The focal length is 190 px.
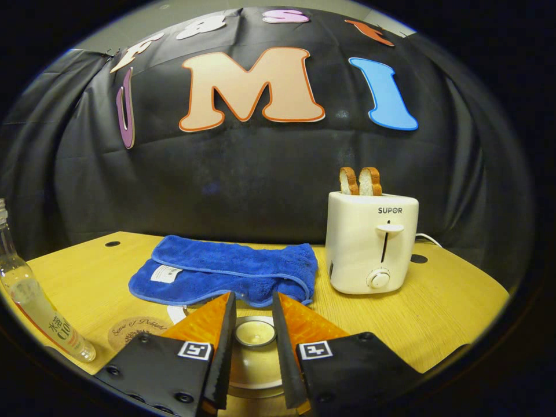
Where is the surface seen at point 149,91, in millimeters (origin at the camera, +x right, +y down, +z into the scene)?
(-400, -446, 371)

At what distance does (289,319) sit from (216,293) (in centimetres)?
15.3

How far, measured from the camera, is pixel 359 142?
40.1cm

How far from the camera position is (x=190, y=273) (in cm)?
27.7

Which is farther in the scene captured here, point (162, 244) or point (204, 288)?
point (162, 244)

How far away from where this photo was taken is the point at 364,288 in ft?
0.765

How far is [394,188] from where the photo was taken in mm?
415

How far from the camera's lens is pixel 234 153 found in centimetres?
42.7

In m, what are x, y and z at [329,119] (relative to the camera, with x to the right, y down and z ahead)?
(0.133, -0.248, 0.392)

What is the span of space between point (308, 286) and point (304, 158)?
320 mm

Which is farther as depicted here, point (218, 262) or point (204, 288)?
point (218, 262)

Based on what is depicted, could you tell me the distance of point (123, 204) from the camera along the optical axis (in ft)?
1.622

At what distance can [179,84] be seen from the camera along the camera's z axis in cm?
36.7

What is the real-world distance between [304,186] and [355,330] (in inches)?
14.25

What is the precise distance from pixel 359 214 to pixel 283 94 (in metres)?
0.369

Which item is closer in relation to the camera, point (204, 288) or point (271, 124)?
point (204, 288)

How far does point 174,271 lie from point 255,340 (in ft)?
0.837

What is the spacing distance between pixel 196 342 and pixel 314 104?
1.653 ft

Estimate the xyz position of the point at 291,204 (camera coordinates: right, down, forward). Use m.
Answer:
(0.033, -0.012, 0.458)

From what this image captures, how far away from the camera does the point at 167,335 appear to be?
0.063 meters

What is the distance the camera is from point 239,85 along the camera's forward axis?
1.201 ft

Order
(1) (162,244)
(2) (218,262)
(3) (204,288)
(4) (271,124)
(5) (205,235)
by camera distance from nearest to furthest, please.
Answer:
(3) (204,288) < (2) (218,262) < (1) (162,244) < (4) (271,124) < (5) (205,235)

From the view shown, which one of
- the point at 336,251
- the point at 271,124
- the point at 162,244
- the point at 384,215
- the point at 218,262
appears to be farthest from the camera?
the point at 271,124
